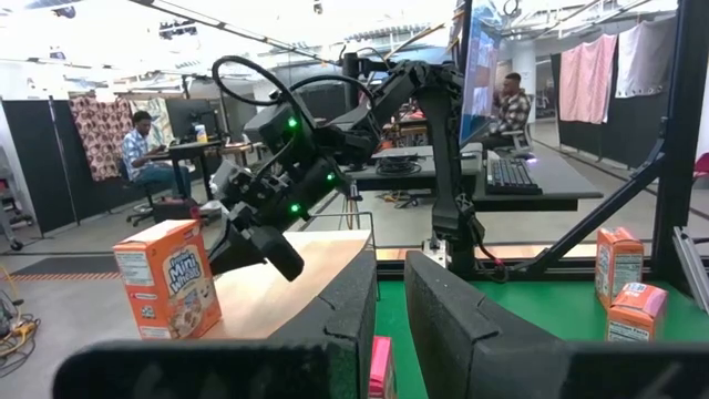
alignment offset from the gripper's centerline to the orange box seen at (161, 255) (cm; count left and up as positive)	[20.0, -10.9]
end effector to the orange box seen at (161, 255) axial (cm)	20.8
